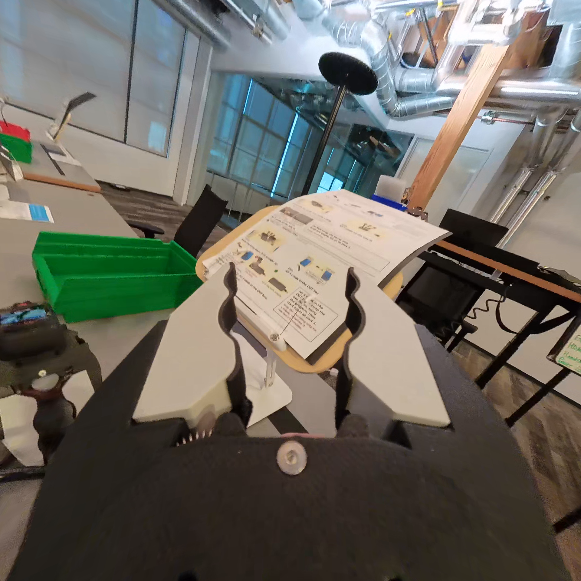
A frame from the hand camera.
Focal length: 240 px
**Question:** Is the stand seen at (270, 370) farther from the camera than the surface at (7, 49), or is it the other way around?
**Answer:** the surface at (7, 49)

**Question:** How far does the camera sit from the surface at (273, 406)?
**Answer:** 0.45m

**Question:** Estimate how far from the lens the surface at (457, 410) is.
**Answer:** 0.06m

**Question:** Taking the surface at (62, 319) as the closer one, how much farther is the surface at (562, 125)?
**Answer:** 2.01m

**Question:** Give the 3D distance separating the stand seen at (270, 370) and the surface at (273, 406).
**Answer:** 0.07m

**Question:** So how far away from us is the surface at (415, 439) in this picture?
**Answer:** 0.06m

